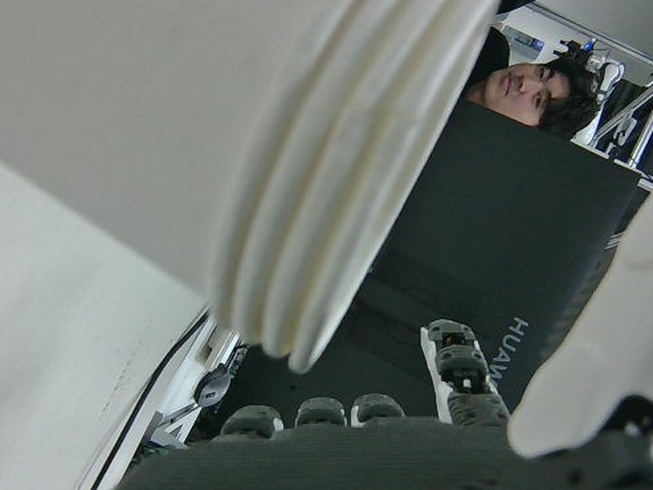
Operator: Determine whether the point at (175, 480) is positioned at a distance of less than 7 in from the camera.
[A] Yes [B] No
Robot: A
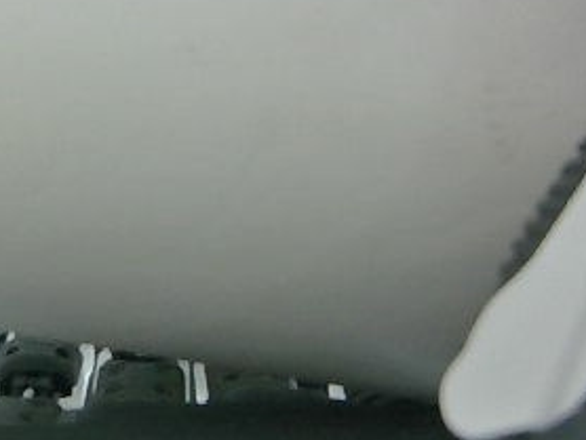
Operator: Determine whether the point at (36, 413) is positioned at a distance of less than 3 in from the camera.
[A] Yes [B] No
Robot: B
